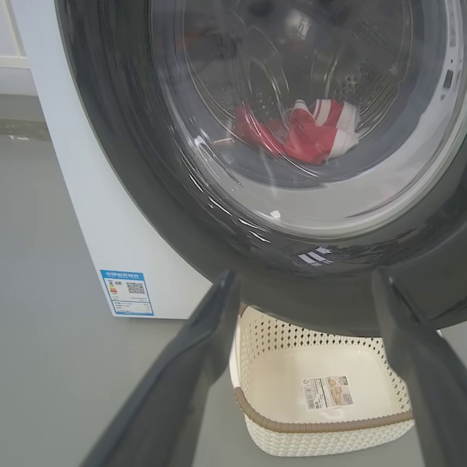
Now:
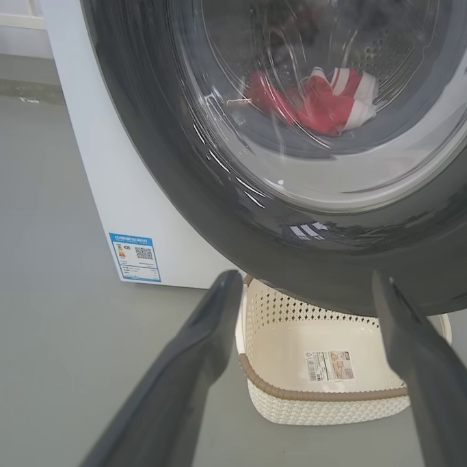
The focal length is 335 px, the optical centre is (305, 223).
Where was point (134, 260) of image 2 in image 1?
[126, 295]
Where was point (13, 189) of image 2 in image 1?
[3, 228]
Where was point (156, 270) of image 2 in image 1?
[148, 304]
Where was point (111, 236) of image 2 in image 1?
[102, 272]
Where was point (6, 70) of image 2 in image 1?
out of view
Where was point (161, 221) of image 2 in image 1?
[151, 254]
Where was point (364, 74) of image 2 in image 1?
[345, 104]
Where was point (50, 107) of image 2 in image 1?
[38, 143]
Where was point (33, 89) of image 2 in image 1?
[23, 126]
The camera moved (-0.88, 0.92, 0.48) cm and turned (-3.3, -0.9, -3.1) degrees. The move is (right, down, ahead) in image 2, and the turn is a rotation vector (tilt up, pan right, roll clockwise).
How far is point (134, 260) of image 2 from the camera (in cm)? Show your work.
Match in image 1: (126, 295)
Lens distortion: small
Corrected for the turn = (126, 295) rotated by (3.3, 0.9, 3.1) degrees = (131, 265)
Shift in y = 265 - 260 = 5 px, too small to triangulate
Depth: about 57.4 cm
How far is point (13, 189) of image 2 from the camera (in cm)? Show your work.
Match in image 1: (3, 228)
Lens distortion: too large to triangulate
Depth: about 77.7 cm
